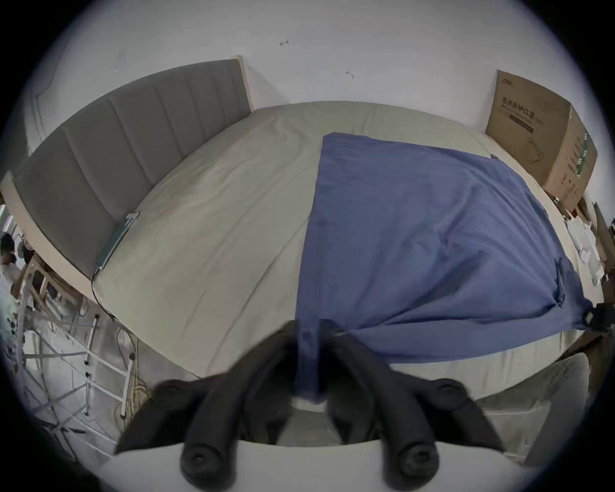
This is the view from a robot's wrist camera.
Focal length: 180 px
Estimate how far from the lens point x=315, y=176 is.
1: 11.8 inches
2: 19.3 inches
1
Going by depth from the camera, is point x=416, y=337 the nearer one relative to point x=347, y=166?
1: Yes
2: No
1
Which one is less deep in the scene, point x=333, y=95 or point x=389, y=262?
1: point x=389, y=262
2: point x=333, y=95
1
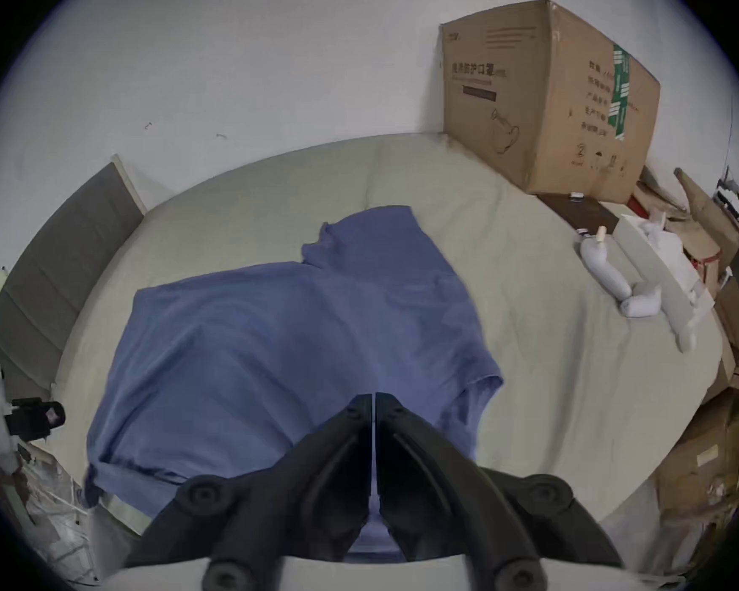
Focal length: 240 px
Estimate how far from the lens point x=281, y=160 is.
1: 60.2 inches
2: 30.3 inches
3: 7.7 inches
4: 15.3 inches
2
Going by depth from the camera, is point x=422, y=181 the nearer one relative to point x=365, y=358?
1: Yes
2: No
2
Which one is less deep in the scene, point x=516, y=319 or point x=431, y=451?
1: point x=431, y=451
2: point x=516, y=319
1
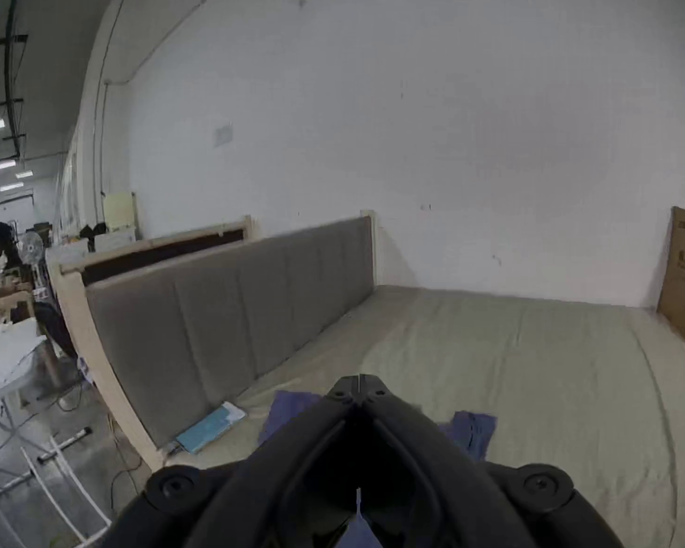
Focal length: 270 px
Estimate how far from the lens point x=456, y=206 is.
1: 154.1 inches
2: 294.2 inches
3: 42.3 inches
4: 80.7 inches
3
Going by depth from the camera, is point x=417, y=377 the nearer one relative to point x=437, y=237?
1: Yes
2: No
1
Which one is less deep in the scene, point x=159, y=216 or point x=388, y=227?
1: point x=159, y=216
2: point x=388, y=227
2
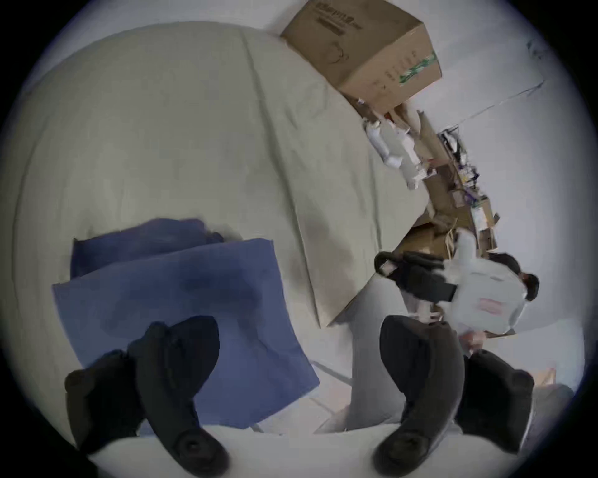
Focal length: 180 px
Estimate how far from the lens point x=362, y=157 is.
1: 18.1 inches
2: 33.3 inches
1
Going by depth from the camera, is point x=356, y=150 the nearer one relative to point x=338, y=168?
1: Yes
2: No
2
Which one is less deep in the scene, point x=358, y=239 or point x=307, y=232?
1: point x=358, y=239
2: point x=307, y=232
2
